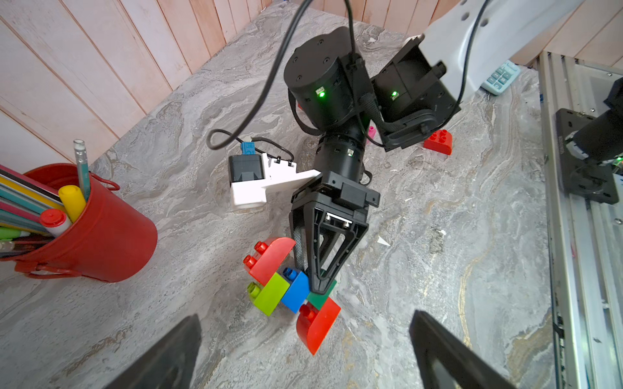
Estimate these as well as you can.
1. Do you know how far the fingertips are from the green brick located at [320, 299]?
Approximately 12.8 centimeters.
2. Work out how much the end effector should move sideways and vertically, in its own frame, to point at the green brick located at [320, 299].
Right: 1.4 centimeters and down: 9.2 centimeters.
